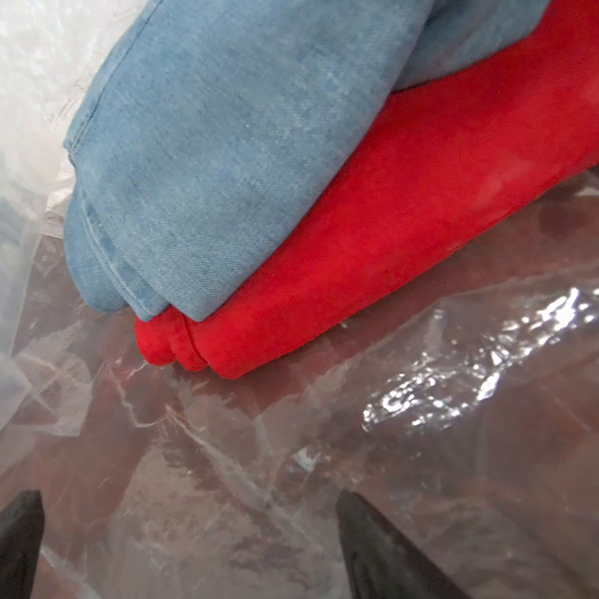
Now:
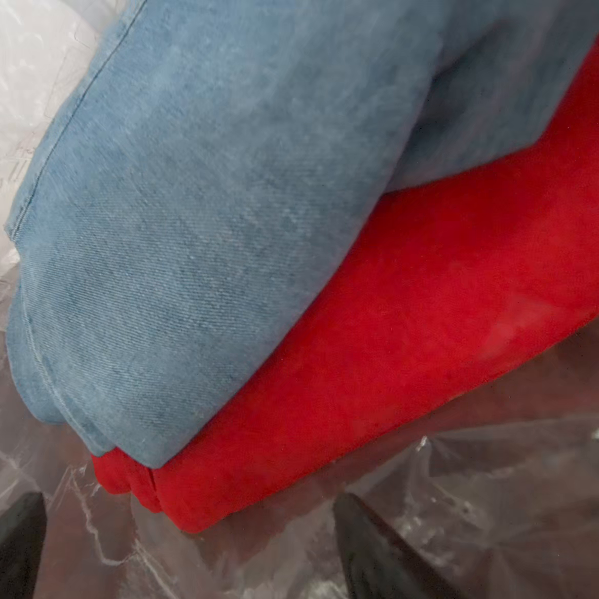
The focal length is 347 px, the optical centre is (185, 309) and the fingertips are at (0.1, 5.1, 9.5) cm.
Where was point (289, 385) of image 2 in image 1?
[316, 243]
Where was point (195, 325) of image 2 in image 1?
[245, 183]
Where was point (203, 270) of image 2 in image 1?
[256, 137]
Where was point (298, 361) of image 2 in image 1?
[324, 223]
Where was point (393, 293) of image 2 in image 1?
[406, 161]
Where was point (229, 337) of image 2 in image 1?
[271, 194]
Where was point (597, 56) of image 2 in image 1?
out of view
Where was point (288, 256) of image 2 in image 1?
[328, 113]
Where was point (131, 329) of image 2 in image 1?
[189, 193]
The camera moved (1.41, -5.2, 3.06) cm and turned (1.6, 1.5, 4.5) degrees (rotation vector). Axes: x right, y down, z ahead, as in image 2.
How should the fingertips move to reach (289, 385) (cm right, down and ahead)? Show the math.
Match in image 1: (316, 243)
Lens distortion: small
Without the rotation = (316, 243) rotated by (-1.6, -1.5, -4.5) degrees = (300, 244)
Shift in y = 244 - 385 = -141 px
Pixels from centre = 244 - 309 = -65 px
Depth = (focal length * move down - pixels from centre * move ahead) / shift = (347 * (-5.2) - (-65) * 3.06) / (-141) = (-1804.4 - (-198.9)) / (-141) = -1605.5 / (-141) = 11.4 cm
Right of the camera ≈ 3.4 cm
Down from the camera ≈ 2.3 cm
From the fingertips = (right, down, depth) - fingertips = (3.4, 2.3, 11.4) - (0.1, 5.1, 9.5) = (3.3, -2.8, 1.9) cm
Is that point where the fingertips would close? no
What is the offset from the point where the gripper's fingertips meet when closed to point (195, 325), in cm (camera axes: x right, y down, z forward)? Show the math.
Match in image 1: (245, 183)
Lens distortion: small, but non-square pixels can throw off triangulation
Depth ≈ 11.9 cm
Right of the camera = (x - centre x) * depth / focal length = (195 - 185) * 11.9 / 347 = 0.3 cm
Down from the camera = (y - centre y) * depth / focal length = (325 - 309) * 11.9 / 347 = 0.5 cm
From the fingertips = (right, down, depth) - fingertips = (0.3, 0.5, 11.9) - (0.1, 5.1, 9.5) = (0.2, -4.6, 2.4) cm
Is that point where the fingertips would close? no
